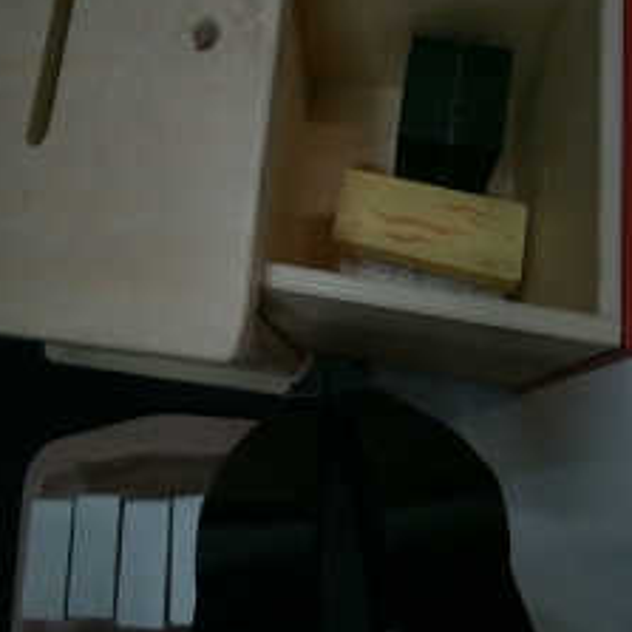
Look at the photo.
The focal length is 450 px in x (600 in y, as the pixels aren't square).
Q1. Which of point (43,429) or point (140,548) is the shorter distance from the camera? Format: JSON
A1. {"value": "point (140,548)"}

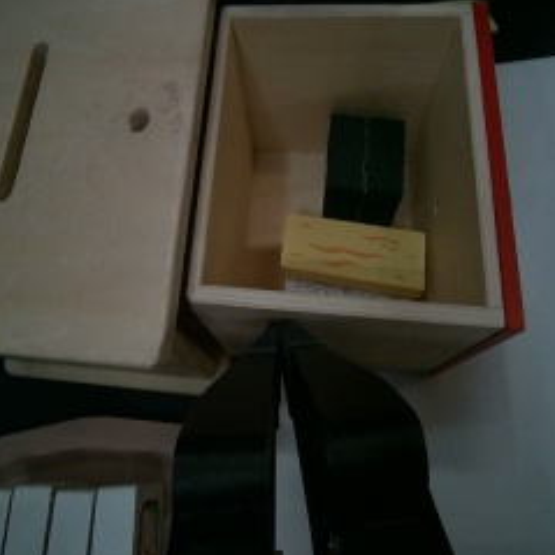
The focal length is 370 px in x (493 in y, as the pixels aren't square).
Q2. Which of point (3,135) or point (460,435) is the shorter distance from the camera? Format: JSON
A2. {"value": "point (3,135)"}

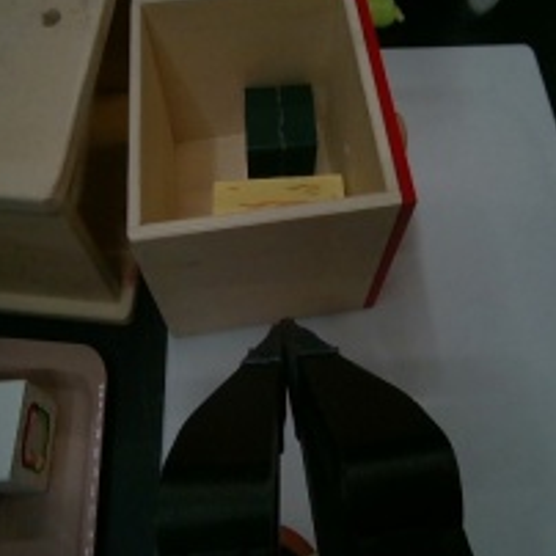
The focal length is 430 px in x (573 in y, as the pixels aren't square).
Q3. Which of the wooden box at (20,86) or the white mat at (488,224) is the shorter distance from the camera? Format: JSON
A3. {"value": "wooden box"}

